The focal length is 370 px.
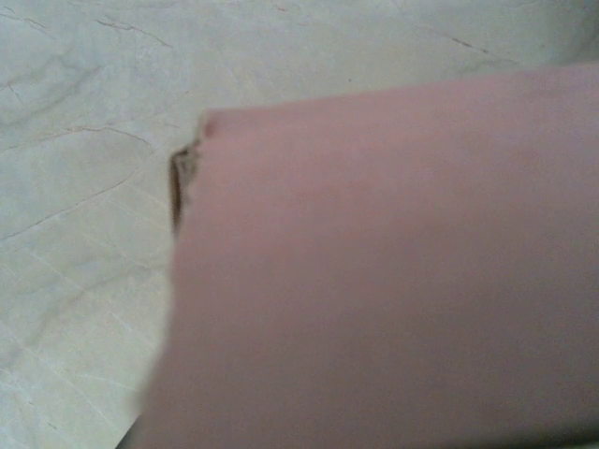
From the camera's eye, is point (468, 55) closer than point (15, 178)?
Yes

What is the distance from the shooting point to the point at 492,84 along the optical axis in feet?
0.55

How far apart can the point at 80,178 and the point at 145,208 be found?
4.1 cm

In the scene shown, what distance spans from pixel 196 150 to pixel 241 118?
0.090ft

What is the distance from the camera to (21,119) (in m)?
0.20

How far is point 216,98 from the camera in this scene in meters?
0.19

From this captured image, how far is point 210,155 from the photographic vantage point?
175mm

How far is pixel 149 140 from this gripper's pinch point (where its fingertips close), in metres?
0.14

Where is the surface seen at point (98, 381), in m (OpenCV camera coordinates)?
(-0.091, 0.073, 0.170)

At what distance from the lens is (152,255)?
0.18m

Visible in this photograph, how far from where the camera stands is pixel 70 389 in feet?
0.56

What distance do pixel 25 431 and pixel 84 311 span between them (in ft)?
0.20

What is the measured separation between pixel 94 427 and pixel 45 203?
0.372 feet

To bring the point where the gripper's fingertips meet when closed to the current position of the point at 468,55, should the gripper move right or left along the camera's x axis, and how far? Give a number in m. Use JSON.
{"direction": "right", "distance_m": 0.081}

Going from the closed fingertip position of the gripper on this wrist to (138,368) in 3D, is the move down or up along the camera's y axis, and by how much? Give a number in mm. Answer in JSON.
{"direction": "down", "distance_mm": 31}

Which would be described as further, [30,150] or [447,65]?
[30,150]

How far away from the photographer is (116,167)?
0.19 metres

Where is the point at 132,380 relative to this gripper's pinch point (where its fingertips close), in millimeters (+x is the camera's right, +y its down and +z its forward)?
(-75, 36, 75)

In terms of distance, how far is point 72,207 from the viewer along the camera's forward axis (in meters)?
0.19

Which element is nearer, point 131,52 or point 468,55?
point 468,55

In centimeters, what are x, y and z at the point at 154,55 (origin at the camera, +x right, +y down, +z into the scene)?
(-7.5, -9.1, 19.6)

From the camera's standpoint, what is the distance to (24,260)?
18.7cm

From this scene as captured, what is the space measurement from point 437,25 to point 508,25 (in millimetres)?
32

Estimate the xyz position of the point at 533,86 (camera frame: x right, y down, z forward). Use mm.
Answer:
(109, -63, 165)

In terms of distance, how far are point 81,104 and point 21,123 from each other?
37 mm
